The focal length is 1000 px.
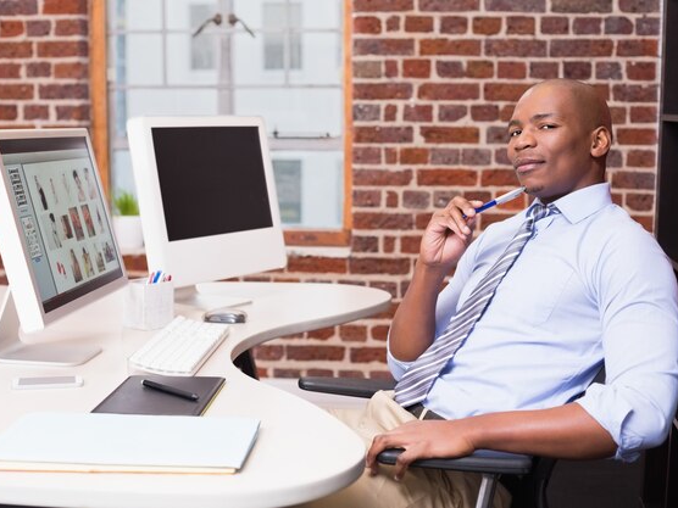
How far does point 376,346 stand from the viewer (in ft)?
12.7

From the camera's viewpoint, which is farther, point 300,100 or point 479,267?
point 300,100

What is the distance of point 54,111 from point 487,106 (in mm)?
1672

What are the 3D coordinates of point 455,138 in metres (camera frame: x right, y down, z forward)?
(0.44, -0.43, 3.76)

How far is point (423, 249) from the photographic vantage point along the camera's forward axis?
204cm

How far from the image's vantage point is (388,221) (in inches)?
150

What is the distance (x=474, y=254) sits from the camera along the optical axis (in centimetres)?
209

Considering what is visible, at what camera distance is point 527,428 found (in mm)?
1535

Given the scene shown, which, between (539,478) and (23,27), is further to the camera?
(23,27)

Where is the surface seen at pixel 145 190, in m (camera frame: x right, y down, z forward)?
(-0.47, -0.16, 2.46)

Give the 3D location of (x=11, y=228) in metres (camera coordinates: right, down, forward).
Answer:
(-0.59, -0.05, 1.80)

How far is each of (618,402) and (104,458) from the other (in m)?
0.75

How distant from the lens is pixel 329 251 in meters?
3.85

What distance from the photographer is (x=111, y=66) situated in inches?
157

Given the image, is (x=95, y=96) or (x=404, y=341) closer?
(x=404, y=341)

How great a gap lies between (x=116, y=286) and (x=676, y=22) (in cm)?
169

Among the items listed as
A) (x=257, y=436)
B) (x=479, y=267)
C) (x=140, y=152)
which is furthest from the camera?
(x=140, y=152)

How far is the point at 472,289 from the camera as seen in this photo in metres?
2.01

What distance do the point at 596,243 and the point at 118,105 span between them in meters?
2.72

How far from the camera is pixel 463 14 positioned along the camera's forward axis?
371 centimetres

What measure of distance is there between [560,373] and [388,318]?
2120 millimetres

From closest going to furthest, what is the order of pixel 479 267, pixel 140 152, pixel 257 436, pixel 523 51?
pixel 257 436
pixel 479 267
pixel 140 152
pixel 523 51

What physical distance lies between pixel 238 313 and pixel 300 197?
1.62m
